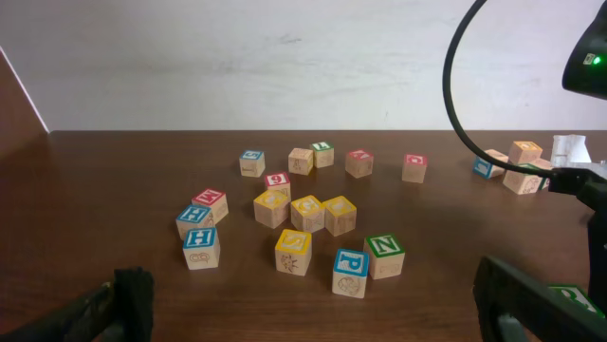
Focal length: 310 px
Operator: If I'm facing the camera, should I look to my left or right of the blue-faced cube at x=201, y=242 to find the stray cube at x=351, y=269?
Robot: left
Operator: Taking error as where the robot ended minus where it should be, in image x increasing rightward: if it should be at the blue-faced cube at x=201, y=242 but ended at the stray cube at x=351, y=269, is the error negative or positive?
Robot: positive
